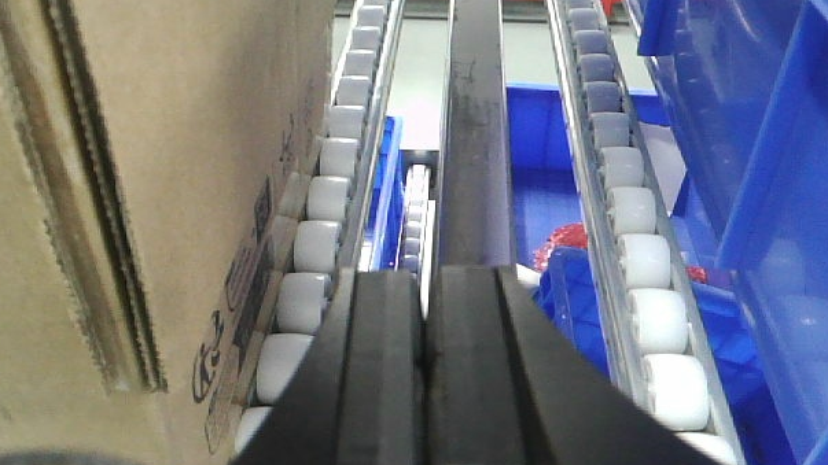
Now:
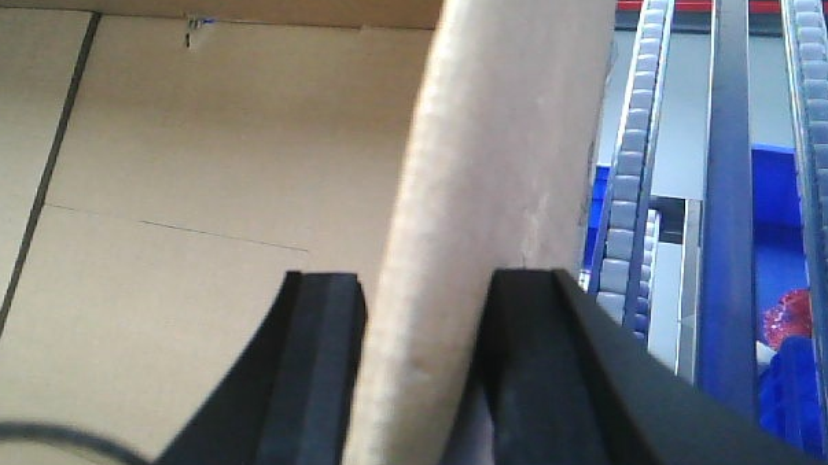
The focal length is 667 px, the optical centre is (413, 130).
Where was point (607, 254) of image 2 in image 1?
[333, 133]
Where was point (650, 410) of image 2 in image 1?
on the gripper
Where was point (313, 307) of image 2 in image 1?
on the gripper
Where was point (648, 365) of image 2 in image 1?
on the gripper
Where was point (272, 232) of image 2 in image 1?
out of view
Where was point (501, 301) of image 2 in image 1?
on the gripper
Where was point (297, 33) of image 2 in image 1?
out of view
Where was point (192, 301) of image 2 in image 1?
out of view
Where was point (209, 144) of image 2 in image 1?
out of view
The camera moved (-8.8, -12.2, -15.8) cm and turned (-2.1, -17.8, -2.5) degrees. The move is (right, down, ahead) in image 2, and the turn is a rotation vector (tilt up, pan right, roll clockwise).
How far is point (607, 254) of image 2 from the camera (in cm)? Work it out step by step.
Match in image 1: (333, 133)
Lens distortion: small
With the camera's turn undone = (333, 133) rotated by (2.1, 17.8, 2.5) degrees = (543, 109)
Parallax in y = 109 - 254 = -145 px
Pixels from centre = 109 - 130 = -21 px
Depth = (focal length * move down - pixels from centre * move ahead) / parallax = (667 * (-12.2) - (-21) * (-15.8)) / (-145) = (-8137.4 - 331.8) / (-145) = -8469.2 / (-145) = 58.4 cm
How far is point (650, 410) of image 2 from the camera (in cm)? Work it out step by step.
Match in image 1: it moves with the camera, so can't triangulate
Depth ~ 7.2 cm
